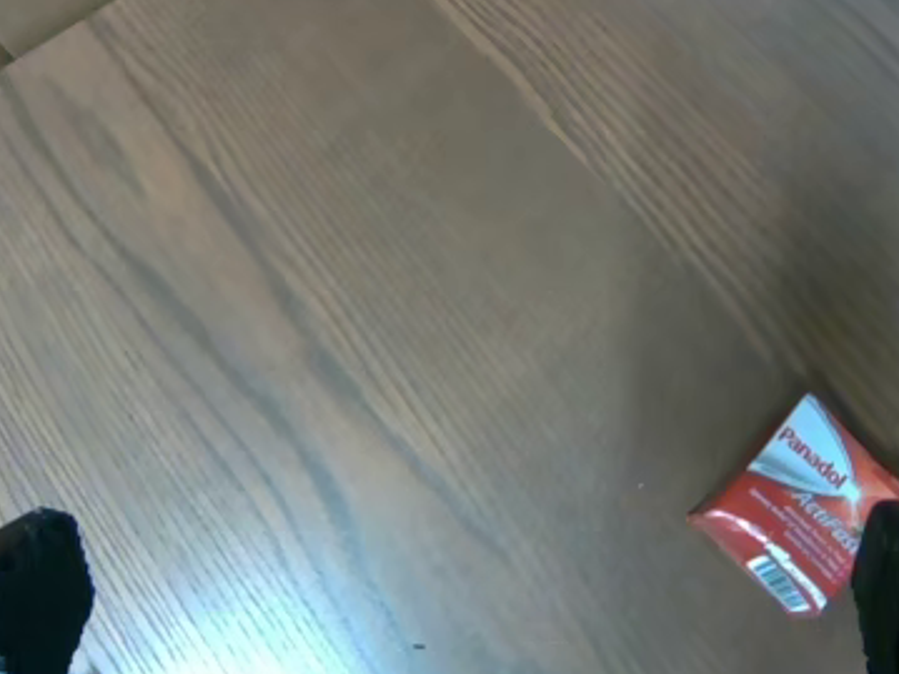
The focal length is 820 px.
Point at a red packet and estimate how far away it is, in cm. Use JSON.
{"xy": [787, 514], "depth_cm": 39.5}
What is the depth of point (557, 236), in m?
0.484
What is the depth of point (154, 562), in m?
0.426
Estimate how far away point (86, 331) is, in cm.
46.9
